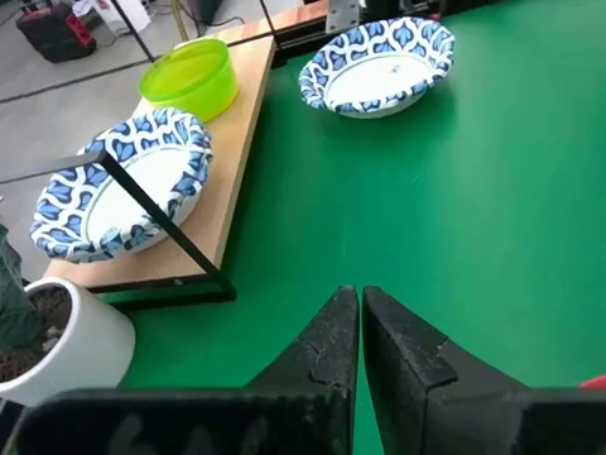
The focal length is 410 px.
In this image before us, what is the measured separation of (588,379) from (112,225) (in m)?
0.40

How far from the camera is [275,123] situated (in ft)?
1.74

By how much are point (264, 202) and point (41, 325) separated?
227mm

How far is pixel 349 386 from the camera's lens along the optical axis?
61mm

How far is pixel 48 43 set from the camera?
11.408 ft

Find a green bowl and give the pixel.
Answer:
[187, 73]

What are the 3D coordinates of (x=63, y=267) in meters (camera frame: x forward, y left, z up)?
(0.404, 0.231, -0.039)

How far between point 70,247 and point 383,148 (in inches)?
12.16

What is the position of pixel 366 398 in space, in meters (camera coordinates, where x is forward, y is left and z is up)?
(0.294, -0.047, -0.125)

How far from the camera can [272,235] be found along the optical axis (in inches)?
16.25

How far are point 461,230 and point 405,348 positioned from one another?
0.30m

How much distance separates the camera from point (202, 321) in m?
0.38

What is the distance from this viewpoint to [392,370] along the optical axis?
7.2cm

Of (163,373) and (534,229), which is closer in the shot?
(534,229)

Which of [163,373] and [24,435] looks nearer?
[24,435]

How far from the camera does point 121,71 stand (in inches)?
122.71

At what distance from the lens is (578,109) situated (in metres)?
0.38

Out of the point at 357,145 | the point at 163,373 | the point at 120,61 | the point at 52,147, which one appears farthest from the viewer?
the point at 120,61
